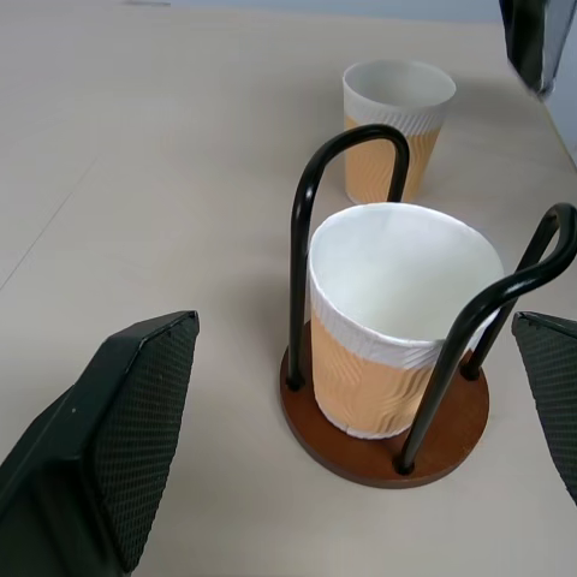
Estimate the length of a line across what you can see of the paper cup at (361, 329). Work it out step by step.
Physical size ~ 9.9 cm
Edges: (317, 400), (435, 212)
Apparent size = sqrt((435 - 317)**2 + (400 - 212)**2) = 222 px
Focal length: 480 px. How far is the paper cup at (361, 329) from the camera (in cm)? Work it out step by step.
Depth = focal length * physical size / apparent size = 480 * 9.9 / 222 = 21.4 cm
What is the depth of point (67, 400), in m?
0.065
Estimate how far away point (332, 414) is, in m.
0.217
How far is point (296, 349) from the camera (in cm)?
21.3
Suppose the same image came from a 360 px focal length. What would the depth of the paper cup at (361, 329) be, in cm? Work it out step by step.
Depth = focal length * physical size / apparent size = 360 * 9.9 / 222 = 16.1 cm
